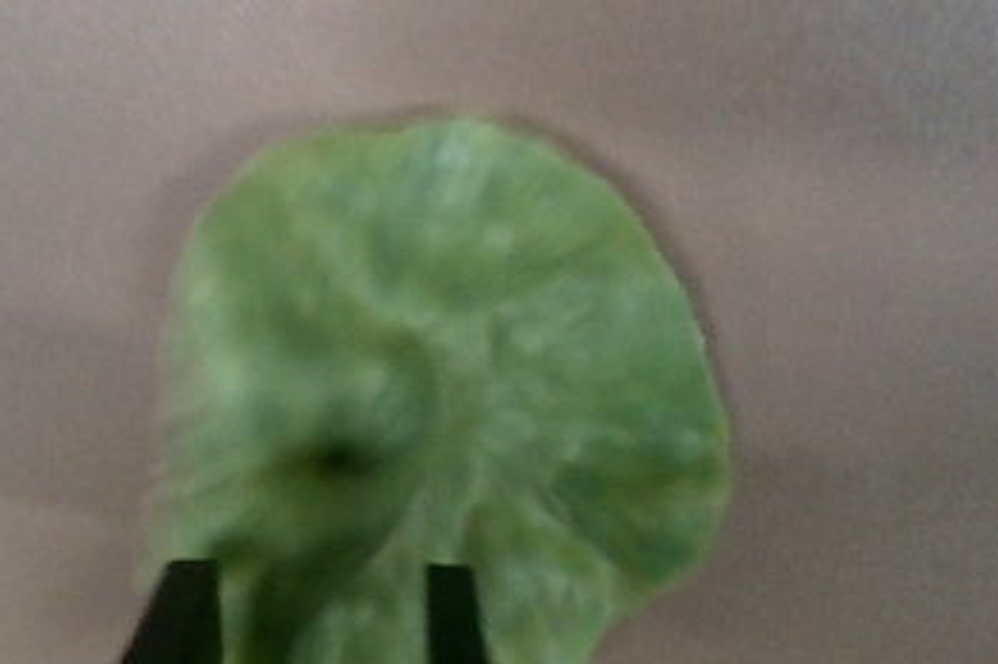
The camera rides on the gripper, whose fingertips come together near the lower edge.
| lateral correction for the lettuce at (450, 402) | Right |
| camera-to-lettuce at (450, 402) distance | 0.183 m |
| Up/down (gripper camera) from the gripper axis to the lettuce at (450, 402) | Up |
